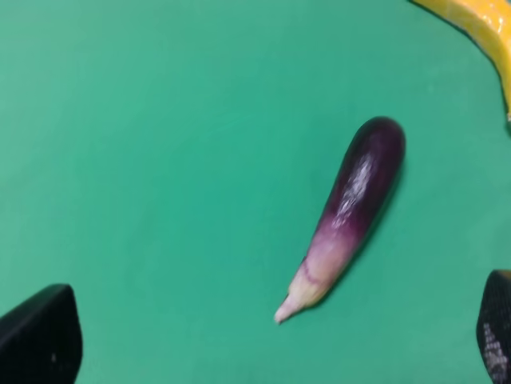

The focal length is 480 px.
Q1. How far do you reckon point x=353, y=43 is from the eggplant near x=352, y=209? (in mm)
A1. 152

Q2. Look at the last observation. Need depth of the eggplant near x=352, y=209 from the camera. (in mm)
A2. 341

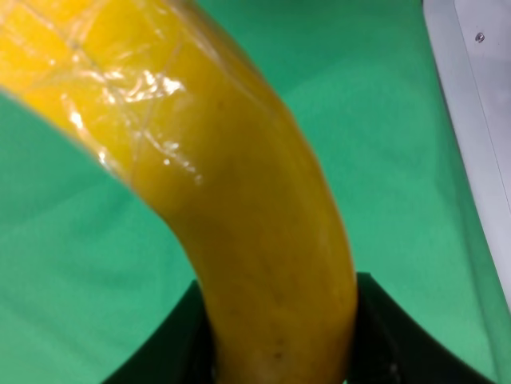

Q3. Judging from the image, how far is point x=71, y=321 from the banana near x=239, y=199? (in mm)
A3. 59

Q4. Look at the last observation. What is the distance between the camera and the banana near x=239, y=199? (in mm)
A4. 84

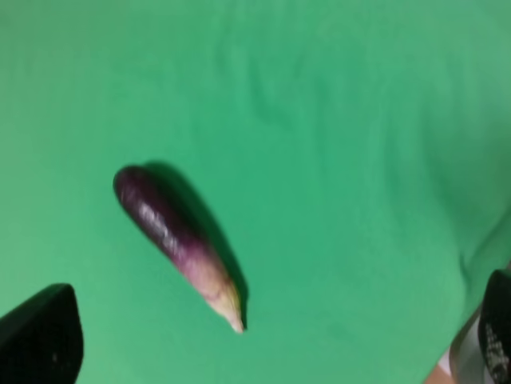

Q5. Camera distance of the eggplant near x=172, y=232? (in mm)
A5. 387

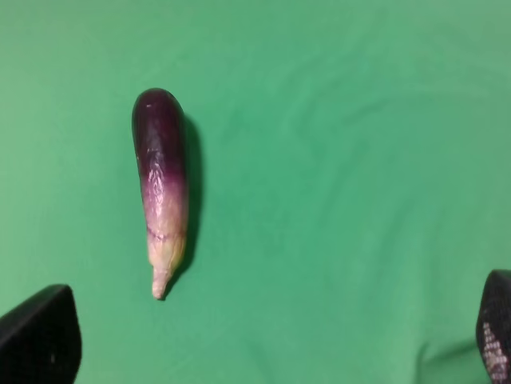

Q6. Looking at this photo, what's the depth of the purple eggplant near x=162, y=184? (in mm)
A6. 352

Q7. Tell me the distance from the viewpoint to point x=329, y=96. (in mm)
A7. 452

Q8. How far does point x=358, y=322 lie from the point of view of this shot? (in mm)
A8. 347

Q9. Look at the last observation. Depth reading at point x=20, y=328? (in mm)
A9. 99

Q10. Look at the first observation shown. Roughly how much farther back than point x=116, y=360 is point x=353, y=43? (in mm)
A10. 67

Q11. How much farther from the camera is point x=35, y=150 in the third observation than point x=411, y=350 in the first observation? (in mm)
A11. 90

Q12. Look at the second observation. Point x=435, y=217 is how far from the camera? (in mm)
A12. 343

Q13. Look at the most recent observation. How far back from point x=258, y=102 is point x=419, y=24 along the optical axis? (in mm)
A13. 70

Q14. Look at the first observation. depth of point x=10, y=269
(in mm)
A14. 345

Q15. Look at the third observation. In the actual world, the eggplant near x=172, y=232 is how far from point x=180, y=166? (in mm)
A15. 69

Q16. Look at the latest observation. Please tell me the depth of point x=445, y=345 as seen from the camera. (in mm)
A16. 344

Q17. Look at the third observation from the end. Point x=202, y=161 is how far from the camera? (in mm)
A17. 82

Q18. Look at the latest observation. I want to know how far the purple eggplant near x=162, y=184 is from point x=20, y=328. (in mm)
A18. 256

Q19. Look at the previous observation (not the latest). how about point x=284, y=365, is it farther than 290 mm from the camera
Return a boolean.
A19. True

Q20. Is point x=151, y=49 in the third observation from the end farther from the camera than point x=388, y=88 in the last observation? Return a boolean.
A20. False

